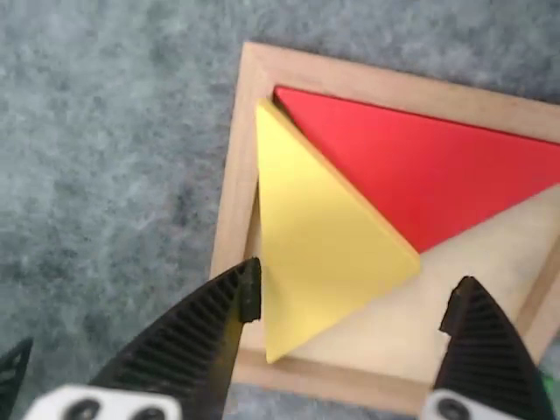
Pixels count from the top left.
(1) How far away does point 237,284 sit from the point where this was shot?
A) 10.8 inches B) 4.5 inches C) 6.9 inches D) 2.9 inches
Solution: B
(2) Report the point-to-point distance between point 146,181 and point 374,353.
A) 2.3 inches B) 1.3 inches C) 0.7 inches D) 4.3 inches
Solution: D
(3) What distance is point 337,75 from the camera at?
A) 4.6 inches B) 2.5 inches
Solution: A
(4) How much distance lies between point 337,75 and point 394,139, point to point (inches)?
Solution: 1.0 inches
(5) Point 514,287 from point 206,339, distance?
A) 4.6 inches B) 0.7 inches C) 2.4 inches D) 1.3 inches
Solution: A
(6) How far is point 206,339 from me, looking through this camera?
A) 3.7 inches B) 7.3 inches
Solution: A
(7) Could you estimate how far point 374,353 is from the camera?
A) 16.6 inches B) 6.3 inches C) 3.9 inches D) 10.2 inches
Solution: B
(8) Can you tell how far point 146,181 is from the camera?
A) 5.3 inches B) 13.2 inches C) 3.4 inches D) 8.4 inches
Solution: A
